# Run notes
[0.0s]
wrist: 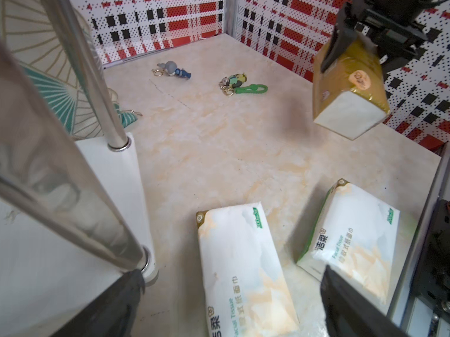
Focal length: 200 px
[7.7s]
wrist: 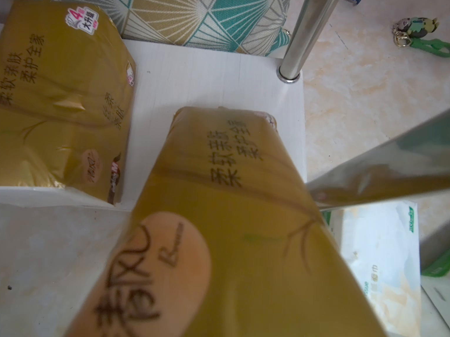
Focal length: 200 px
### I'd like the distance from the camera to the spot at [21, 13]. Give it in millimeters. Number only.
156

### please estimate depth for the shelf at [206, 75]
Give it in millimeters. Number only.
245

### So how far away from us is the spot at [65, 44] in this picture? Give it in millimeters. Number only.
152

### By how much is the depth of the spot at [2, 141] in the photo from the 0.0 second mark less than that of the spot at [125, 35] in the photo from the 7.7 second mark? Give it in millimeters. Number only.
185

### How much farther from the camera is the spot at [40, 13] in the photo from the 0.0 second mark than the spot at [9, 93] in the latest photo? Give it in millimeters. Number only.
58

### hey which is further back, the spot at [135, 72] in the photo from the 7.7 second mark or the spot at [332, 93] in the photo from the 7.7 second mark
spot at [332, 93] in the photo from the 7.7 second mark

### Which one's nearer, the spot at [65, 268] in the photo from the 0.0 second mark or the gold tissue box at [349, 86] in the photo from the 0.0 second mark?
spot at [65, 268] in the photo from the 0.0 second mark

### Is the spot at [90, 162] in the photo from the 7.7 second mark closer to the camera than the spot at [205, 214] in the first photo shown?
yes

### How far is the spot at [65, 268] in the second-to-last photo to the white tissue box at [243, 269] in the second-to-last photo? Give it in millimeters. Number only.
171

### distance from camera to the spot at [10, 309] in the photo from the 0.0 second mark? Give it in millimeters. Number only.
168

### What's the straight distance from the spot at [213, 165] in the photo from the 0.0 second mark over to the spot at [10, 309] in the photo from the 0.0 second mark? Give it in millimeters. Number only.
273

